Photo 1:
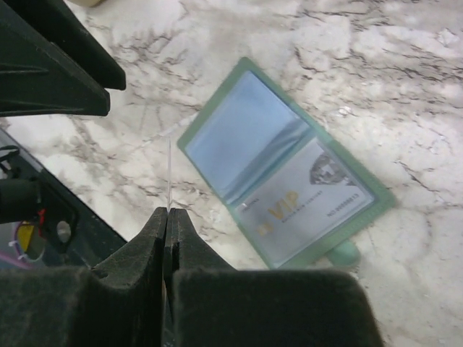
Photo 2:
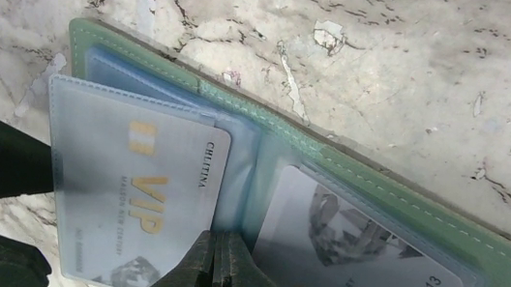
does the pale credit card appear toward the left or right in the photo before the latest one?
right
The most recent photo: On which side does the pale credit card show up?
left
